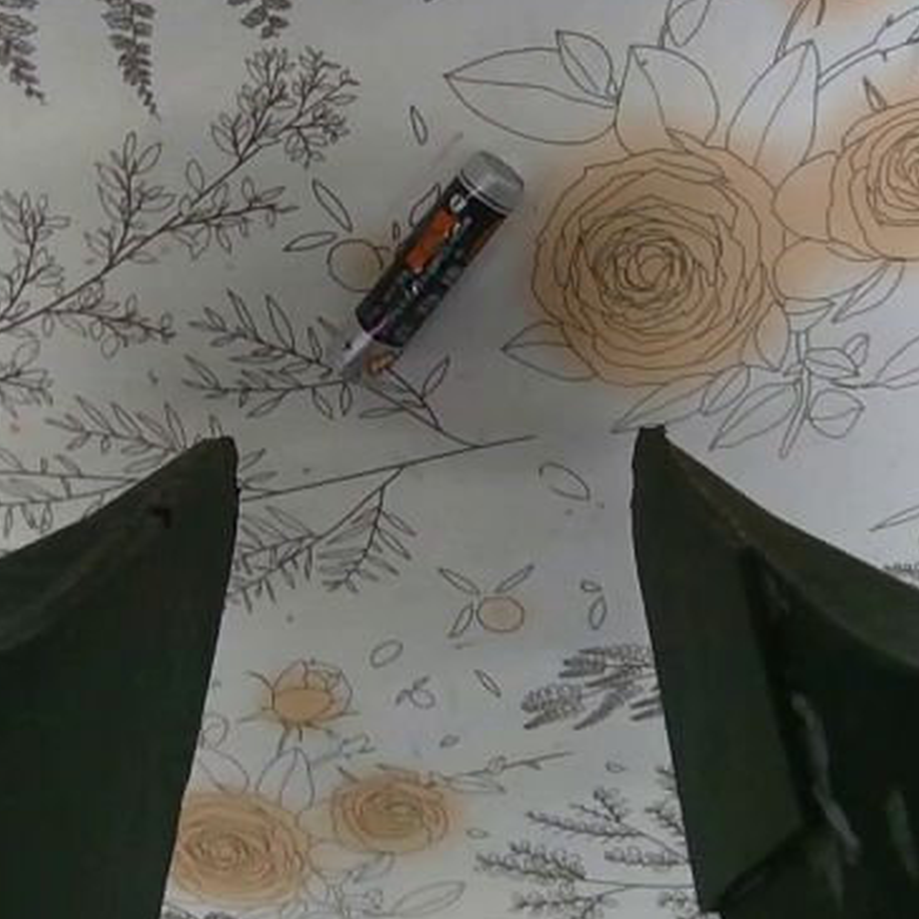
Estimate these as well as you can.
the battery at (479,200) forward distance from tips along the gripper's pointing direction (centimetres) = 2.8
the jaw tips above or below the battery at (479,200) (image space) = below
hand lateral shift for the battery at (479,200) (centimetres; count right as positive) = 0.6
